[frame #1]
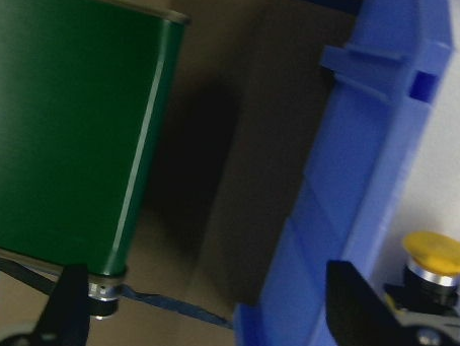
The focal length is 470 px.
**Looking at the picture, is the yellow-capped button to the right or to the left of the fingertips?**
right

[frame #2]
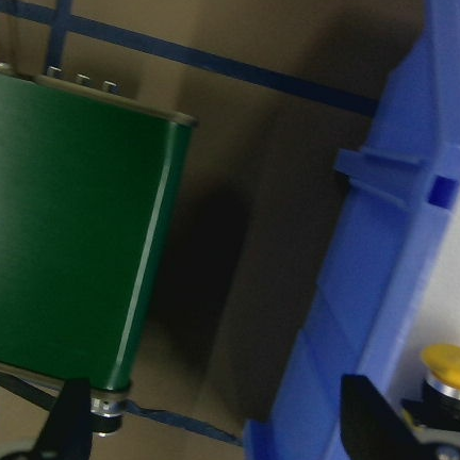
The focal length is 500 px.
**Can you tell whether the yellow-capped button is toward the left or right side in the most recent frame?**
right

